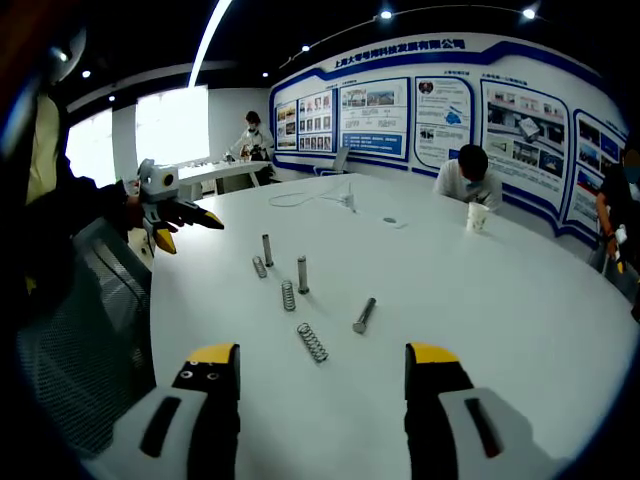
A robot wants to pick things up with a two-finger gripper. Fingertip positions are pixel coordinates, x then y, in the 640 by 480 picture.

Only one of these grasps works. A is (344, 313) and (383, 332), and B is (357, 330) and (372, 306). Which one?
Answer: A

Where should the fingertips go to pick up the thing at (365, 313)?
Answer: [[354, 311], [377, 319]]

